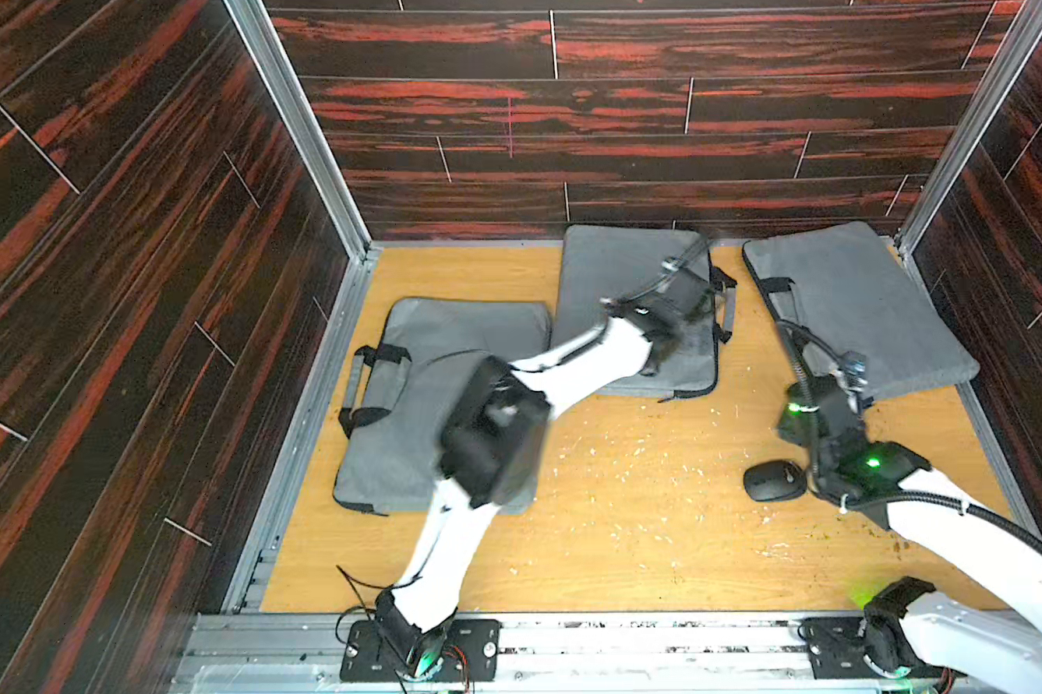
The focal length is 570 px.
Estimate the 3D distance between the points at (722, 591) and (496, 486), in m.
0.439
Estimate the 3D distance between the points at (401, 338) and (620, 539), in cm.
51.9
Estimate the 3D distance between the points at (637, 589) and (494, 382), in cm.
43.5
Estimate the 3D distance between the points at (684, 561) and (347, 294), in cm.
84.5
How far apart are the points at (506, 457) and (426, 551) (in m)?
0.170
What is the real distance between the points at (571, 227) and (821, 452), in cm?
71.5
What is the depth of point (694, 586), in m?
0.806
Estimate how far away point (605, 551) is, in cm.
83.4
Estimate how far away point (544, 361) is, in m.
0.595
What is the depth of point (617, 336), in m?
0.682
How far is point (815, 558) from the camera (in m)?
0.826
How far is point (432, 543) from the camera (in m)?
0.605
